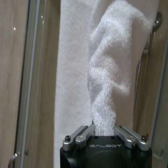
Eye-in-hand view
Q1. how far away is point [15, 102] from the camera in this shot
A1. 53.0 centimetres

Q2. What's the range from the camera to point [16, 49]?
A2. 53.0 centimetres

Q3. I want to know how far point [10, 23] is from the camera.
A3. 50.5 centimetres

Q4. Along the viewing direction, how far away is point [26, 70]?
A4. 38.3 centimetres

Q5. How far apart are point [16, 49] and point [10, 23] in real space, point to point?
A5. 7.9 centimetres

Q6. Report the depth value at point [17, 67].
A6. 53.3 centimetres

